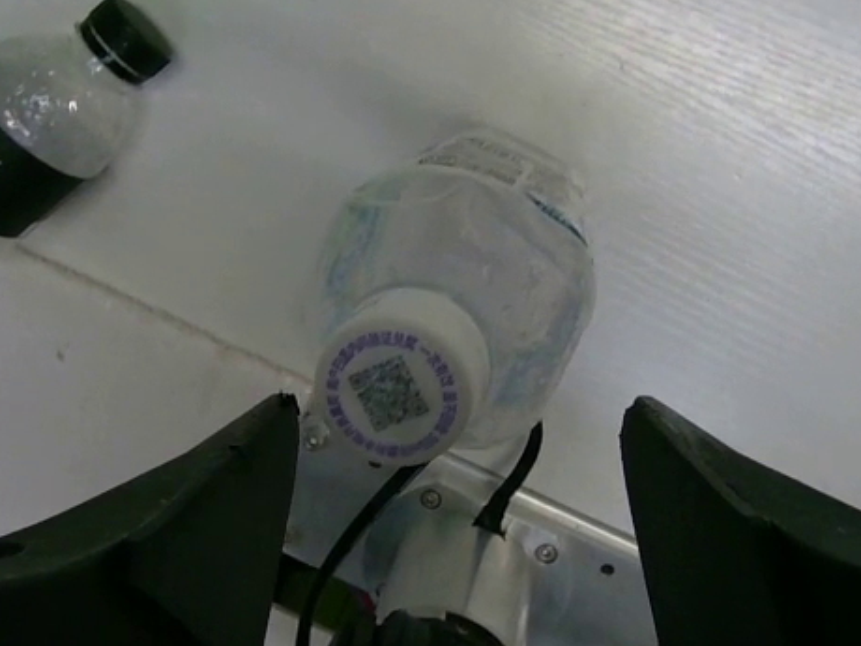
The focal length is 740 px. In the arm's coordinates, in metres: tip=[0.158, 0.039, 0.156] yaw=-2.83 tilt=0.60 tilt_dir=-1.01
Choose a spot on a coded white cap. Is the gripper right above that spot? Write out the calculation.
Coded white cap: at (399, 388)
Where the gripper would land: (458, 411)
Gap right in the image ~ -0.006 m
Gap up in the image ~ 0.013 m
Image right, in the arm's axes = (cos(yaw), sin(yaw)) = (cos(-2.83), sin(-2.83)) = (-0.952, -0.307)
Image up, in the arm's axes = (-sin(yaw), cos(yaw)) = (0.307, -0.952)
Move = gap right * image right + gap up * image up = -0.006 * (-0.952, -0.307) + 0.013 * (0.307, -0.952) = (0.010, -0.011) m
Goal = tip + move = (0.158, 0.039) + (0.010, -0.011) = (0.168, 0.028) m
Length of the move = sqrt(0.010**2 + (-0.011)**2) = 0.015 m
Lined up (within 0.02 m)? 0.015 < 0.02, so yes
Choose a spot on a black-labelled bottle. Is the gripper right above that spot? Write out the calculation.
Black-labelled bottle: at (21, 118)
Where the gripper would land: (458, 411)
Gap right in the image ~ -0.189 m
Gap up in the image ~ 0.055 m
Image right, in the arm's axes = (cos(yaw), sin(yaw)) = (cos(-2.83), sin(-2.83)) = (-0.952, -0.307)
Image up, in the arm's axes = (-sin(yaw), cos(yaw)) = (0.307, -0.952)
Move = gap right * image right + gap up * image up = -0.189 * (-0.952, -0.307) + 0.055 * (0.307, -0.952) = (0.197, 0.006) m
Goal = tip + move = (0.158, 0.039) + (0.197, 0.006) = (0.355, 0.045) m
Length of the move = sqrt(0.197**2 + 0.006**2) = 0.197 m
Lined up (within 0.02 m)? 0.197 >= 0.02, so no
